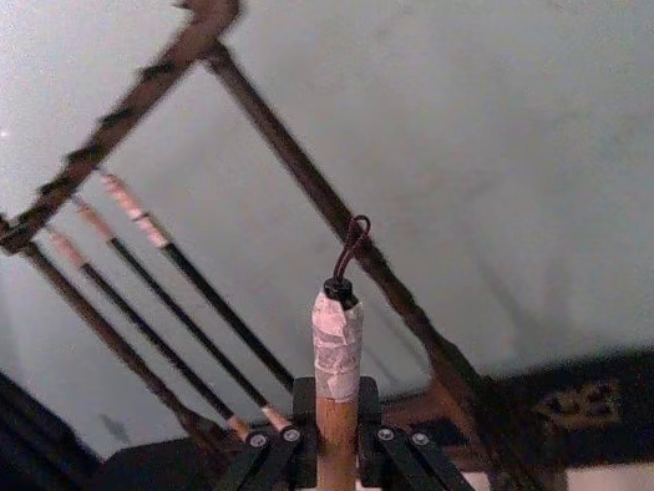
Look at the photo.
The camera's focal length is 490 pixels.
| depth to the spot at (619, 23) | 25.6 cm. |
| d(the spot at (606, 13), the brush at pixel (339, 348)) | 23.7 cm. |
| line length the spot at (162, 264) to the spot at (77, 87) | 19.5 cm. |
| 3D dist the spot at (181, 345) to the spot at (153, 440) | 31.1 cm. |
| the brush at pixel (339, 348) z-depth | 14.0 cm. |
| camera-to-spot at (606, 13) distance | 25.5 cm. |
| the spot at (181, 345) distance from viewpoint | 60.6 cm. |
